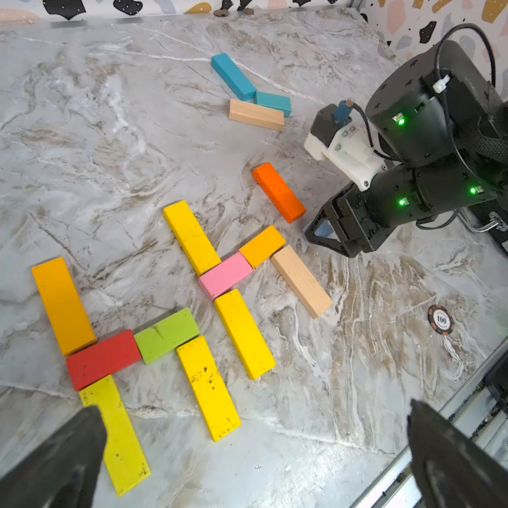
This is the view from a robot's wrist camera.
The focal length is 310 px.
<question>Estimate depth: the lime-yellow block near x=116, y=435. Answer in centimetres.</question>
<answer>26.9 centimetres</answer>
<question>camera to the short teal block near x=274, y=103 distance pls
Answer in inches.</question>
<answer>20.1 inches</answer>
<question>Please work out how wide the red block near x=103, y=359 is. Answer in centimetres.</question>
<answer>3.1 centimetres</answer>
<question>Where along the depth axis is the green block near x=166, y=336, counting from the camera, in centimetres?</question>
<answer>31.2 centimetres</answer>
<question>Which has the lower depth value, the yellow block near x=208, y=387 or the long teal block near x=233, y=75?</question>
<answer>the yellow block</answer>
